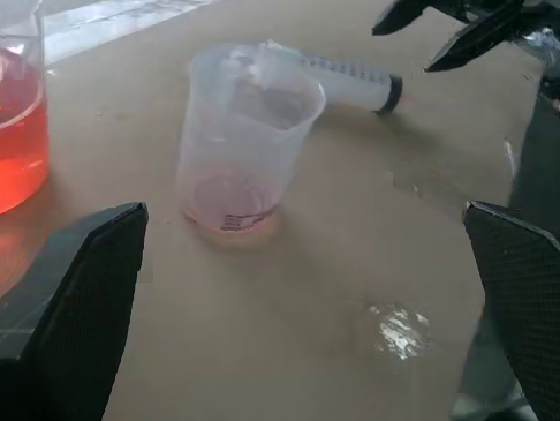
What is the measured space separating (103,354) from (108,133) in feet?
0.76

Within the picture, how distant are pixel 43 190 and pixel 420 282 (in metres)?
0.22

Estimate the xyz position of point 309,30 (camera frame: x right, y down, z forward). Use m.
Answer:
(0.029, -0.180, 0.454)

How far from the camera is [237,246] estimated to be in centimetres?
25.3

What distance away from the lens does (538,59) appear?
0.59 meters

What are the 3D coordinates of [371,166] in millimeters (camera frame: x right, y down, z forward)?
(67, -32, 339)

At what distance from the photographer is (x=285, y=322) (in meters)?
0.23

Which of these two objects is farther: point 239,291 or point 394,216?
point 394,216

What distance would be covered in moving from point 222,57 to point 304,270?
0.411 feet

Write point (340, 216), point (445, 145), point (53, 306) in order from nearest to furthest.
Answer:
point (53, 306) → point (340, 216) → point (445, 145)

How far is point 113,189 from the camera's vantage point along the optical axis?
253mm

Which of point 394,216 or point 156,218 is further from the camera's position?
point 394,216

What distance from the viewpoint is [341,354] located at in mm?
226

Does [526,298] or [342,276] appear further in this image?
[342,276]

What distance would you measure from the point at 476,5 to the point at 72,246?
37.8 cm

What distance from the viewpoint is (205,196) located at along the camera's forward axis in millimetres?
245

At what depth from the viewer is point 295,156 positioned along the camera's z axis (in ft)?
0.79

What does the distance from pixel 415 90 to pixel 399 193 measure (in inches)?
6.02

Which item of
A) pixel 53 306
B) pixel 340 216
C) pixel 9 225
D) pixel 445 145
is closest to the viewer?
pixel 53 306

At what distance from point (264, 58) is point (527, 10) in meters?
0.23

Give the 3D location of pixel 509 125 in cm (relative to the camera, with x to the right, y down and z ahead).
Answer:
(21.9, -8.2, 44.0)

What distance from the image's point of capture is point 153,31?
1.213 ft

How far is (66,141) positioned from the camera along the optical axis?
0.27 metres
